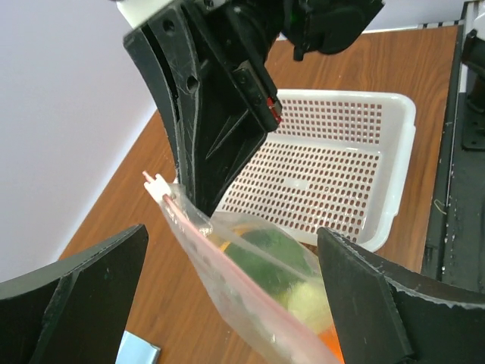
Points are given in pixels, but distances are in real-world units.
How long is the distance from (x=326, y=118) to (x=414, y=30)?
35.6cm

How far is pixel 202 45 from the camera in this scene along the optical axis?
175 mm

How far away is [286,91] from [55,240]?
610 millimetres

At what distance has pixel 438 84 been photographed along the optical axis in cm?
56.3

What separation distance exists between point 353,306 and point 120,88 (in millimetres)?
811

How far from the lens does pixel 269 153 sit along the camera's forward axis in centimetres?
60.8

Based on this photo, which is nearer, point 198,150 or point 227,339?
point 198,150

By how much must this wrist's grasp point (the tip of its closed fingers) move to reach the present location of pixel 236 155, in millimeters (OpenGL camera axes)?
(0, 45, -58)

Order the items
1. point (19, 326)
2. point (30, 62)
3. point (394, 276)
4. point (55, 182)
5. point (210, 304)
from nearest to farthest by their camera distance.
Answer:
point (19, 326) → point (394, 276) → point (210, 304) → point (30, 62) → point (55, 182)

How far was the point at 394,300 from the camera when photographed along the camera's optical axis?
0.244 ft

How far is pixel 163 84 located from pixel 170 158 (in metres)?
0.548

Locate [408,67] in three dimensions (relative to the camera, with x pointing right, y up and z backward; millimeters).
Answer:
(337, 243, -609)

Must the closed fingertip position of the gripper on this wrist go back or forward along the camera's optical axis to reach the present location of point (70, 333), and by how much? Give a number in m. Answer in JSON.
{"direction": "back", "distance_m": 0.064}

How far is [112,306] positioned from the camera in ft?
0.361

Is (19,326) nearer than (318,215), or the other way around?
(19,326)

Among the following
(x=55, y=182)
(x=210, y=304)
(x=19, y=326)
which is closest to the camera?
(x=19, y=326)

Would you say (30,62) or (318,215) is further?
(30,62)

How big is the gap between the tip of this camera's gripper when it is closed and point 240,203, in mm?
420

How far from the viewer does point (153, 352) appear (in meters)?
0.466

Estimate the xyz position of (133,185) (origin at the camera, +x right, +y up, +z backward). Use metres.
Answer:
(-0.274, -0.002, -0.710)

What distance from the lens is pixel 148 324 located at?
50.8 cm

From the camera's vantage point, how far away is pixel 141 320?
1.694ft

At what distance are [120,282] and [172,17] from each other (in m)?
0.139

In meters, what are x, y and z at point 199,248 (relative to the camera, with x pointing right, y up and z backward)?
(-0.024, -0.032, -0.148)

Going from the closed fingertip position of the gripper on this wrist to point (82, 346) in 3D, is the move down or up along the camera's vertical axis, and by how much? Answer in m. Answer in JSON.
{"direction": "down", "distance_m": 0.025}

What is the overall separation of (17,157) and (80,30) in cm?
31.1

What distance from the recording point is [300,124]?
56.7 centimetres
